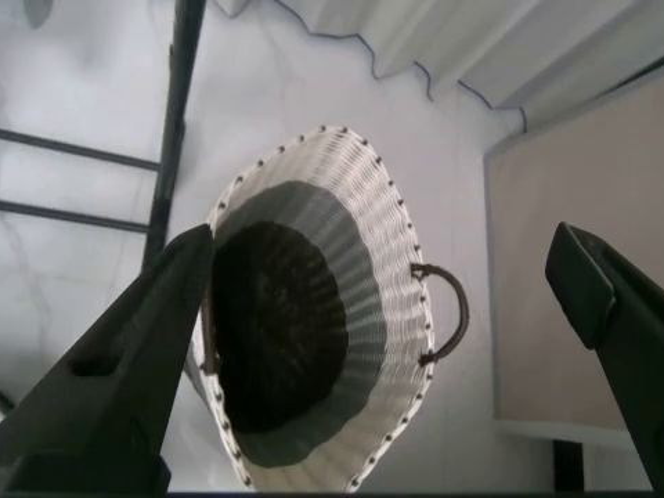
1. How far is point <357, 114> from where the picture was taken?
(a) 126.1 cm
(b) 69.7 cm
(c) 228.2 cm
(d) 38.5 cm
(a)
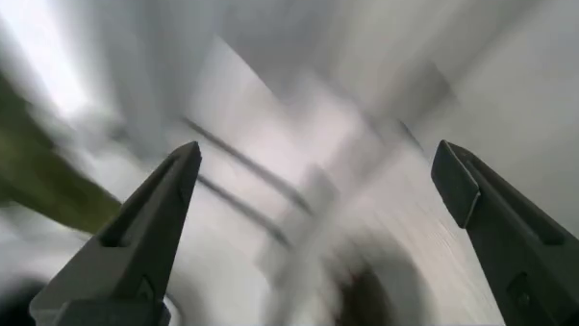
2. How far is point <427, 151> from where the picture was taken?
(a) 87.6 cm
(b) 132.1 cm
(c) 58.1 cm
(b)
